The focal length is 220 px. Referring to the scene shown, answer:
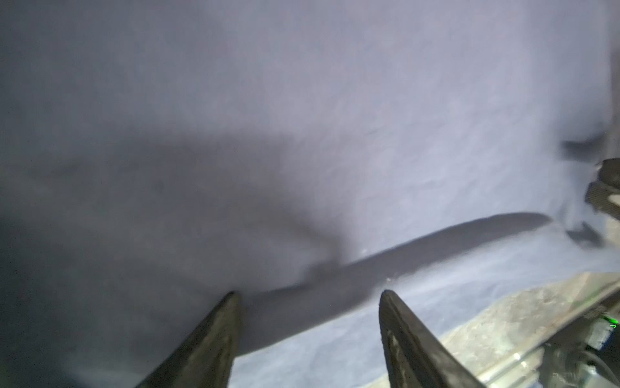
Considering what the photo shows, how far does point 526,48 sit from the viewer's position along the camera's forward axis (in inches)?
5.08

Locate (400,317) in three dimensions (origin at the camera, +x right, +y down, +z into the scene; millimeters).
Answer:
(31, 42, 74)

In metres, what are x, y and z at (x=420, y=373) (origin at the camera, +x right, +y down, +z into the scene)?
(0.031, 0.049, 0.061)

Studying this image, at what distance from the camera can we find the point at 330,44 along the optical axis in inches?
3.43

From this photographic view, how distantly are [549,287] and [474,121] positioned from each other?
8.30 inches

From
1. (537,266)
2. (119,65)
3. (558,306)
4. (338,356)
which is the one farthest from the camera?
(558,306)

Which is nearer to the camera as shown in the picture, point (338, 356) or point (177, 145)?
point (177, 145)

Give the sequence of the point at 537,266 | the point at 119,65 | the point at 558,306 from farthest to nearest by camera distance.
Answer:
the point at 558,306 > the point at 537,266 > the point at 119,65

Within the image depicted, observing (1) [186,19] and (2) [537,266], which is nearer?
(1) [186,19]

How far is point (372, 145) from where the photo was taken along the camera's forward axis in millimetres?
101

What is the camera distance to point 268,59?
8.1 centimetres

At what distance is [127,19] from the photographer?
0.217 feet

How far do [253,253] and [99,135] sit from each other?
6.5cm

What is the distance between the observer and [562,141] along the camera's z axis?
0.162 m

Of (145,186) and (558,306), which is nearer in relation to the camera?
(145,186)

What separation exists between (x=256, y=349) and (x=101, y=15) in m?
0.128

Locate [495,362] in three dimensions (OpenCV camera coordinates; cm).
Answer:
(16.8, 14.8, 19.5)

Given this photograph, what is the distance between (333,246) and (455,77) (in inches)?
4.03

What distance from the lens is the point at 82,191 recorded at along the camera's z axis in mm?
69

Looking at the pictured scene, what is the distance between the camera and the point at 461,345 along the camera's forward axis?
0.551 feet

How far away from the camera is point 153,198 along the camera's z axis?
0.251ft

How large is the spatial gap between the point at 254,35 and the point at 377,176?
0.075m

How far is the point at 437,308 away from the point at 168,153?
6.26 inches
